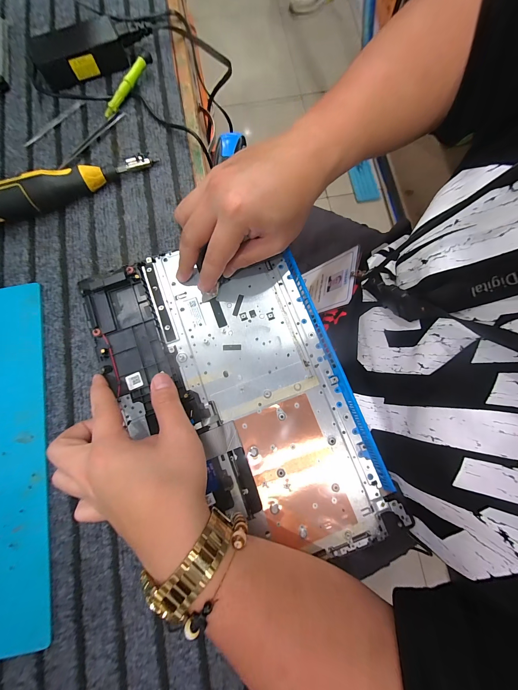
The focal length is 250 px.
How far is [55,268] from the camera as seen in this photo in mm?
295

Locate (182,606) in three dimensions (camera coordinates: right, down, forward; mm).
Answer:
(-49, 167, 162)

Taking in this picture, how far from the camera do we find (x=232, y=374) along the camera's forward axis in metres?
0.266

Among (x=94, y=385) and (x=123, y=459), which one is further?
(x=94, y=385)

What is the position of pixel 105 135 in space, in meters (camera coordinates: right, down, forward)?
(-0.197, -0.270, 0.325)

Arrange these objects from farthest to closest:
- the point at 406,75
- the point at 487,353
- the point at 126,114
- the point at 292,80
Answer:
1. the point at 292,80
2. the point at 126,114
3. the point at 406,75
4. the point at 487,353

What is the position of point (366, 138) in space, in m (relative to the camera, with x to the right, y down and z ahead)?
(0.097, -0.188, 0.230)

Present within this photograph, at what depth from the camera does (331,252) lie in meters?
0.459

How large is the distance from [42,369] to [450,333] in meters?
0.409

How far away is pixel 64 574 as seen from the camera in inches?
9.44

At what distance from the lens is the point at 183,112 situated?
338 mm

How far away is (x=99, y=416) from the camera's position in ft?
0.722

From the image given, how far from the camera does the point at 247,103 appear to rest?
131.3 centimetres

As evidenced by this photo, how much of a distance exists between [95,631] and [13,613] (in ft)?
0.246

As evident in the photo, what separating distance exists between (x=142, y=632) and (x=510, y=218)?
457 mm

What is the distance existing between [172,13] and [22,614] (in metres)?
0.732

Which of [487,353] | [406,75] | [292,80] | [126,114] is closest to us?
[487,353]

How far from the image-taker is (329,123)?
21.8cm

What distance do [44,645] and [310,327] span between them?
15.13 inches

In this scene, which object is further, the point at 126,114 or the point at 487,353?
the point at 126,114

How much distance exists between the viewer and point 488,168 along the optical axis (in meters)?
0.209

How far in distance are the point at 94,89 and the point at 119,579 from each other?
0.583 m

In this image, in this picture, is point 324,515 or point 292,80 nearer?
point 324,515
